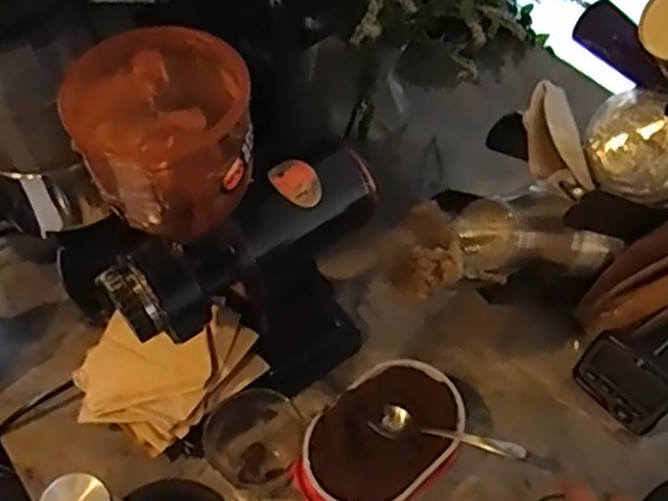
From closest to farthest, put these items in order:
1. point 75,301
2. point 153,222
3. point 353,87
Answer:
1. point 153,222
2. point 75,301
3. point 353,87

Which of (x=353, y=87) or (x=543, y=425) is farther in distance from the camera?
(x=353, y=87)

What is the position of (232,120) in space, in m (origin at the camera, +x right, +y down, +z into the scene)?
(-0.055, -0.071, 0.386)

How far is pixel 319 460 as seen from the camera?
586mm

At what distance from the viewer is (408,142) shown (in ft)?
3.310

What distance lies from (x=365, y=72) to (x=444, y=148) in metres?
0.265

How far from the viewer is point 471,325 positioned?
76.6 centimetres

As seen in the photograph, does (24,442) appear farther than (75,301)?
No

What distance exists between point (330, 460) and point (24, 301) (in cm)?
36.4

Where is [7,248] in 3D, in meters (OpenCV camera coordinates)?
(-0.354, -0.002, 0.761)

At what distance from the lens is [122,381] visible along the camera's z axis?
0.614m

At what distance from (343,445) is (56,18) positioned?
38.7cm

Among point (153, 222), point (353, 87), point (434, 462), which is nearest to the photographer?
point (153, 222)

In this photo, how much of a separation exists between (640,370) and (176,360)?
0.400 meters

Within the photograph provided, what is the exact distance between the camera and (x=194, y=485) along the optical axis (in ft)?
1.947

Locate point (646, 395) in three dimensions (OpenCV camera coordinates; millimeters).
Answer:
(269, 125, 610)

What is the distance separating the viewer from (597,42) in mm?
550

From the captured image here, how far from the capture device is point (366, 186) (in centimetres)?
55.6

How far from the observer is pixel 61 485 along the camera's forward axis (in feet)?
1.714

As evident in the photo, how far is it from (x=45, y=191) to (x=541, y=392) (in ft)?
1.531

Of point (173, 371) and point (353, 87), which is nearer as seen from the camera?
point (173, 371)

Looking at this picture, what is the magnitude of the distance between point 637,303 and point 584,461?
149mm

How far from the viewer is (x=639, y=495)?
59.2 centimetres
